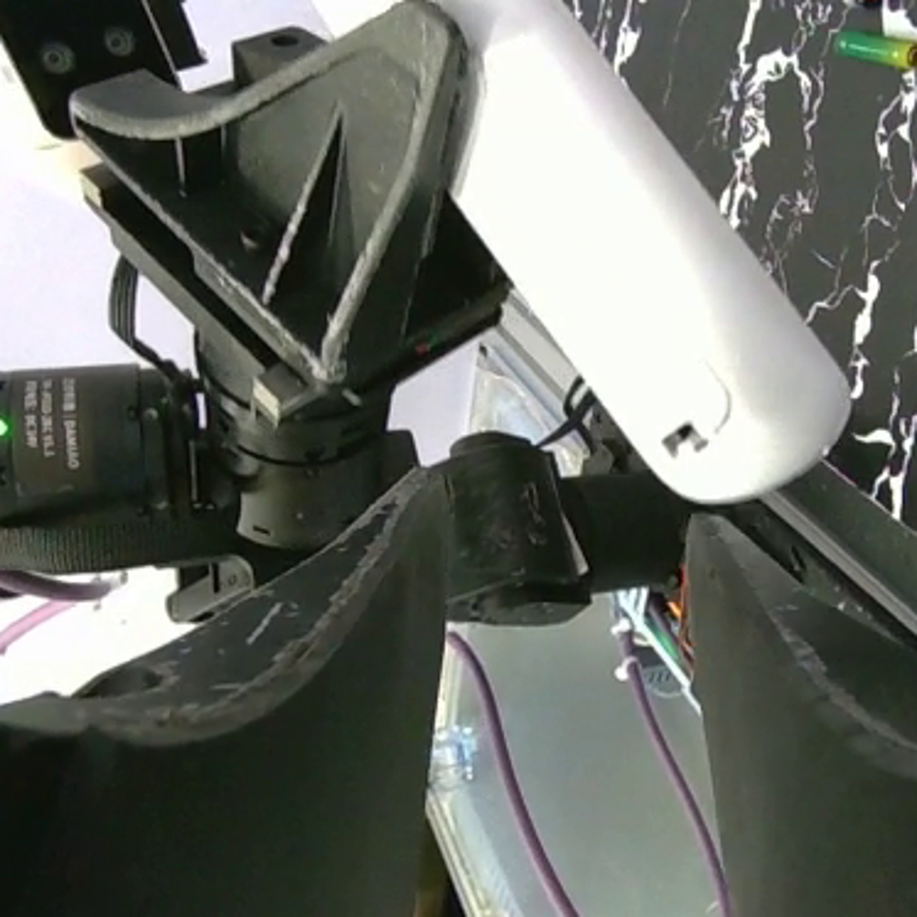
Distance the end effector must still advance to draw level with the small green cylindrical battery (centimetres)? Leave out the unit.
27.4
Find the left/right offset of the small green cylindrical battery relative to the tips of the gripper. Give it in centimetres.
right: 11.9
